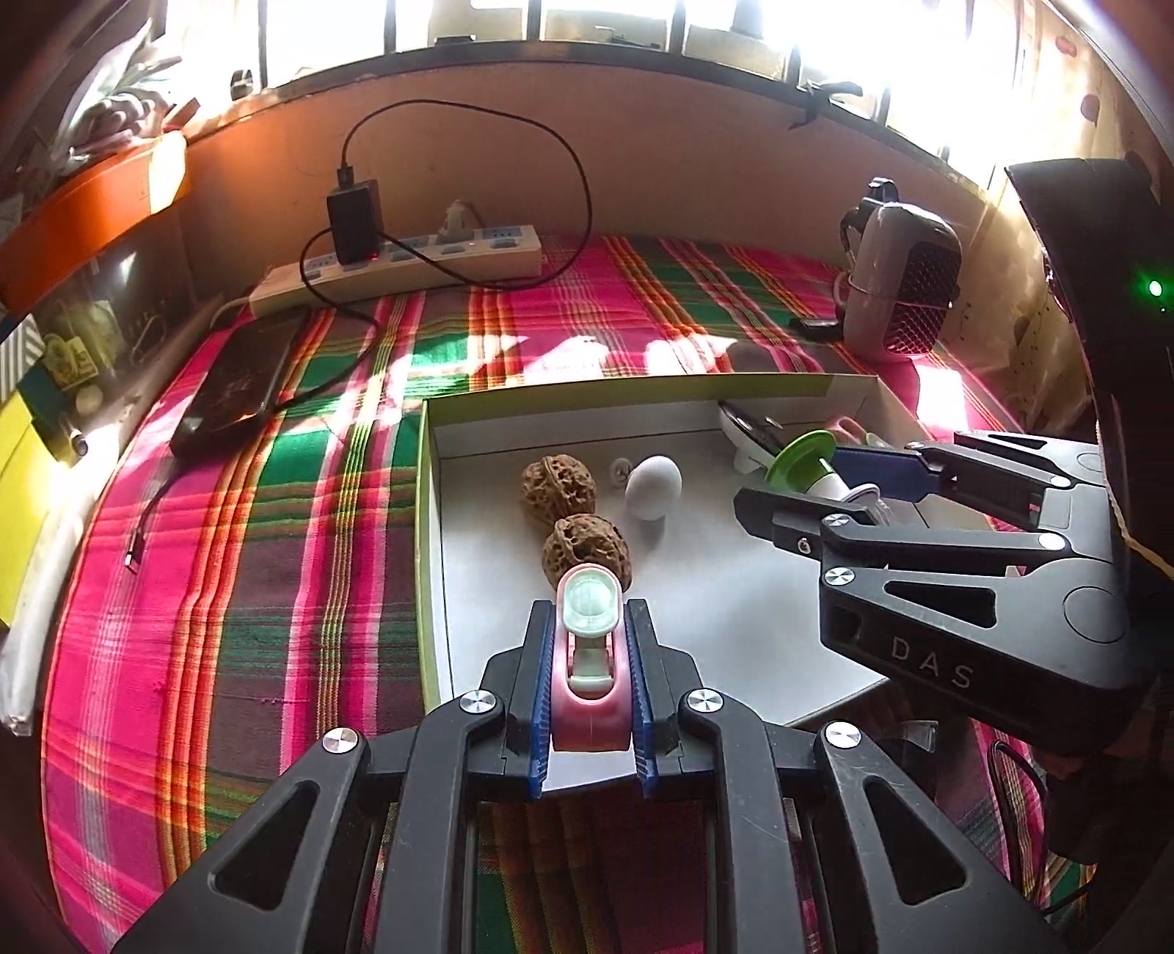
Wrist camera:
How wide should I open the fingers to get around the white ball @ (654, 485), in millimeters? Maybe 22 mm.
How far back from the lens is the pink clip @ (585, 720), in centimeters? Approximately 9 cm.
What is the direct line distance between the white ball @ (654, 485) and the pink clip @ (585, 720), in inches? Best guess: 4 in.
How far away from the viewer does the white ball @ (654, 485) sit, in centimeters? Roughly 17 cm from the viewpoint.
